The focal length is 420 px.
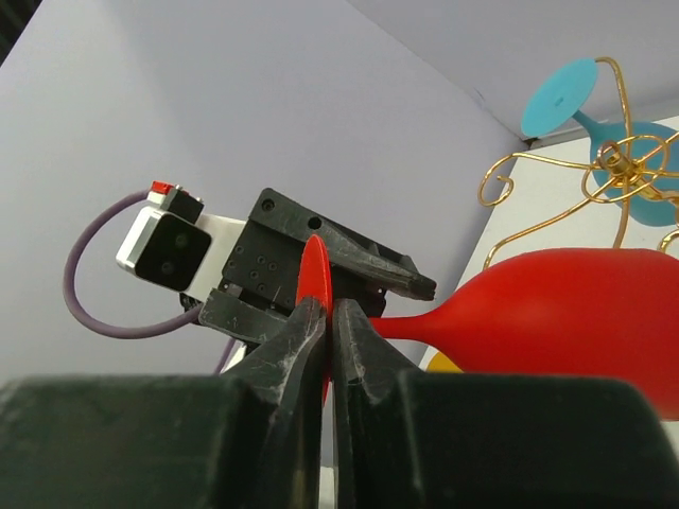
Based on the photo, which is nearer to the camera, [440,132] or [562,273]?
[562,273]

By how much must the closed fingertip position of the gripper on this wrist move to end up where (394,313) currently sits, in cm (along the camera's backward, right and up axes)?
(-76.4, 12.8, -11.7)

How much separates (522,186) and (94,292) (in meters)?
0.870

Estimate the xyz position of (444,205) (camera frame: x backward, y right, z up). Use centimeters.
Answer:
(-93.7, 24.1, 10.4)

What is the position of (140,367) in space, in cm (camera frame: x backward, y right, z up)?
(-74.2, -35.2, -20.8)

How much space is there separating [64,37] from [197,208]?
0.620m

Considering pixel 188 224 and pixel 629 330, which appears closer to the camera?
pixel 629 330

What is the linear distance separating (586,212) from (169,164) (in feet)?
2.405

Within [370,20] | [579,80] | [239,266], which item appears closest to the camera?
[239,266]

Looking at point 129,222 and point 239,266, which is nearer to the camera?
point 239,266

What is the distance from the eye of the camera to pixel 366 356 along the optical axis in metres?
0.088

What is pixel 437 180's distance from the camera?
3.038ft

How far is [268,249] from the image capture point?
0.821ft

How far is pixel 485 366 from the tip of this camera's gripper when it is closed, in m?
0.075

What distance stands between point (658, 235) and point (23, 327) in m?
0.986

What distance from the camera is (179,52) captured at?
0.722 m

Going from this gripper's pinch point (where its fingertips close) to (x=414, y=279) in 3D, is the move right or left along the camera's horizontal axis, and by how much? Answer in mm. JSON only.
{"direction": "right", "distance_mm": 39}

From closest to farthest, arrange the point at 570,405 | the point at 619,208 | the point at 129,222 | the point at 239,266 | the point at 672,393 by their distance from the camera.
1. the point at 570,405
2. the point at 672,393
3. the point at 239,266
4. the point at 619,208
5. the point at 129,222

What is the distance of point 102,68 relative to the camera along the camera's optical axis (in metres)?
0.684

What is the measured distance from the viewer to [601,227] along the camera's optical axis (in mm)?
673

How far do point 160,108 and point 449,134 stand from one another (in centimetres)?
59.5

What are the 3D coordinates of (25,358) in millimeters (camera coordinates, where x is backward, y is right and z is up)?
(-684, -516, -179)

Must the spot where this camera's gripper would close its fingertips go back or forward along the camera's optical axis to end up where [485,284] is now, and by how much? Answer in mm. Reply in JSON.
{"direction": "forward", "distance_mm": 35}

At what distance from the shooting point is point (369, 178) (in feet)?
2.848

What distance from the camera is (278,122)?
31.19 inches

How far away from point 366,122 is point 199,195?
36.5cm

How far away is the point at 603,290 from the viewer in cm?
16.9
